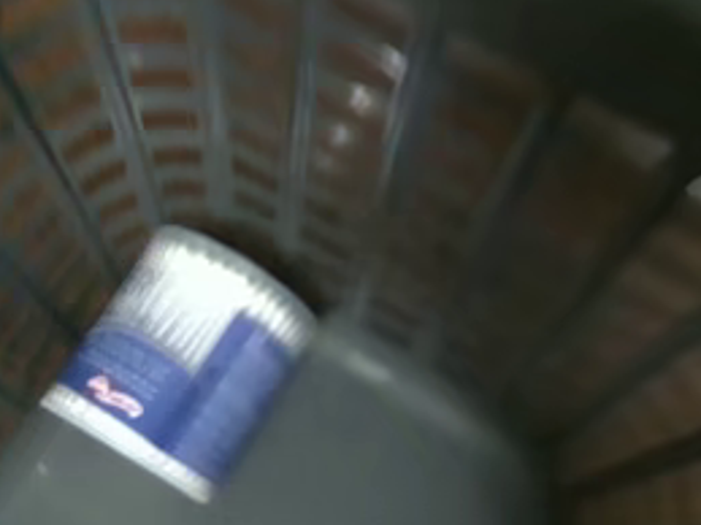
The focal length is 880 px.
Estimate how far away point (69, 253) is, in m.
0.335
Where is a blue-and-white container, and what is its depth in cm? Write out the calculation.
Location: (171, 382)
Edge pixels: (124, 454), (249, 261)
Span in pixels = sqrt((249 - 124)^2 + (454 - 261)^2) = 230 px
Real span: about 8.6 cm
Depth = focal length * real span / span in pixels = 880 * 8.6 / 230 = 32.9 cm
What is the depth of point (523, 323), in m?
0.314
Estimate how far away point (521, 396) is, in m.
0.360
